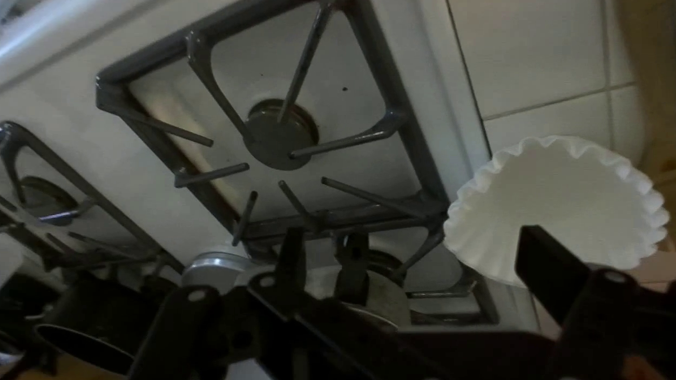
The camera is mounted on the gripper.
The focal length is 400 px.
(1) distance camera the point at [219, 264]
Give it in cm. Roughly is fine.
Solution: 51
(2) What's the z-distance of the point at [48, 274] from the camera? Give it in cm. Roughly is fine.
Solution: 70
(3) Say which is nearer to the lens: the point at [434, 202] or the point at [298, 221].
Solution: point at [434, 202]
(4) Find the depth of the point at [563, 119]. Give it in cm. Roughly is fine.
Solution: 29
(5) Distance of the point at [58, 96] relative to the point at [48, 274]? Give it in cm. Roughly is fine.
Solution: 46
